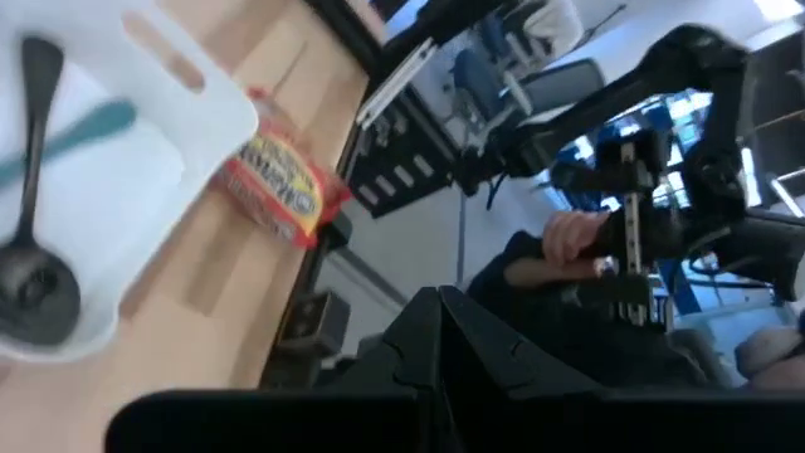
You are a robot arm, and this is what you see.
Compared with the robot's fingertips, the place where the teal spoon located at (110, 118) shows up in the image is higher.
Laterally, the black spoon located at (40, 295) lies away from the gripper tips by 19 cm to the left.
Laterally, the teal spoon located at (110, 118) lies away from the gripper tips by 21 cm to the left.
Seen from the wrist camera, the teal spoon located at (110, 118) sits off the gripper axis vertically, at 3 cm up.
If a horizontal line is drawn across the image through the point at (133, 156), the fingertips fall below it.
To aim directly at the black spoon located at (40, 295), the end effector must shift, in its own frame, down.
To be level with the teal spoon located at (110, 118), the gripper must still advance 19 cm.
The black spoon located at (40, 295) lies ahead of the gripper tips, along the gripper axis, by 8 cm.
